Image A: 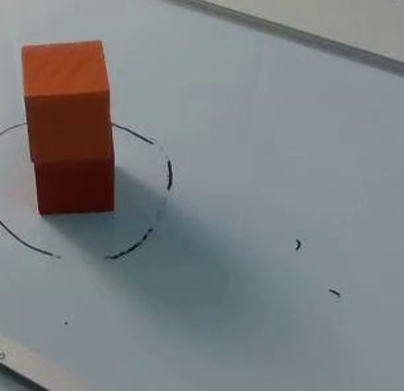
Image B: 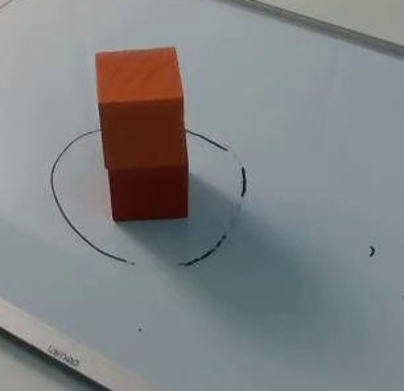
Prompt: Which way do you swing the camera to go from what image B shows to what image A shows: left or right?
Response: Right.

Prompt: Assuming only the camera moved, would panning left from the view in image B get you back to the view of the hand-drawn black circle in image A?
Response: No.

